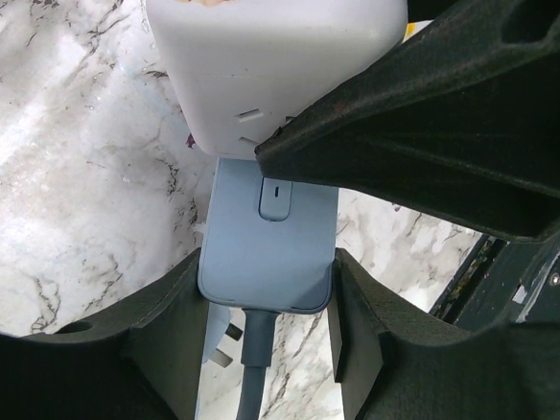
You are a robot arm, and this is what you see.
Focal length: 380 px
<question>How far does pixel [437, 251] lie from the point of view of this shot (millimetres)?</question>
<answer>Estimated at 276 millimeters.</answer>
<question>Compute the depth difference, pixel [492, 302] minus pixel [227, 155]. [millimetres]</question>
<answer>My estimate is 193 millimeters.</answer>
<question>Please determine whether pixel [294, 103] is closer to the camera than pixel [373, 385]. Write 1 for yes and 0 for no.</question>
<answer>0</answer>
<question>Less than 50 millimeters from the camera: is that where pixel [542, 147] is? Write 1 for yes and 0 for no.</question>
<answer>0</answer>
<question>Please report the distance between the lens and pixel [100, 25]. [millimetres]</question>
<answer>Somewhere near 169 millimeters.</answer>
<question>Measure the straight-line distance from pixel [100, 25] to pixel [294, 103]. [millimetres]</question>
<answer>~126 millimeters</answer>
